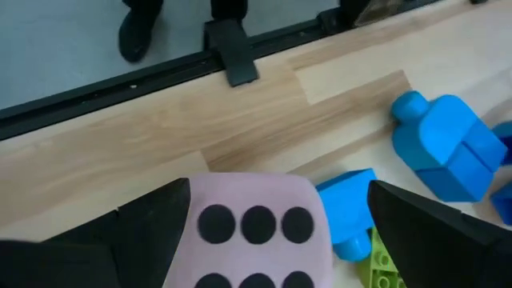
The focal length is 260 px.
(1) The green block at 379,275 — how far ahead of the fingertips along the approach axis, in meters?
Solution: Roughly 0.050 m
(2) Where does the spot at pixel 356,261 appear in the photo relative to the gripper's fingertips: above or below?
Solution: Below
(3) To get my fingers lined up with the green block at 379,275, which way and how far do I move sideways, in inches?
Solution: Right: 3.2 in
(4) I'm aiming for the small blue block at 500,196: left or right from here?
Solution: Right
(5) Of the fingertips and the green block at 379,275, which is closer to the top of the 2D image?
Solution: The fingertips
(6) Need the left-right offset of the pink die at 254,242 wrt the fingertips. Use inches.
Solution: Left: 0.4 in
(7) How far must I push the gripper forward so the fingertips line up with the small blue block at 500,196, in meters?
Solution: Roughly 0.116 m
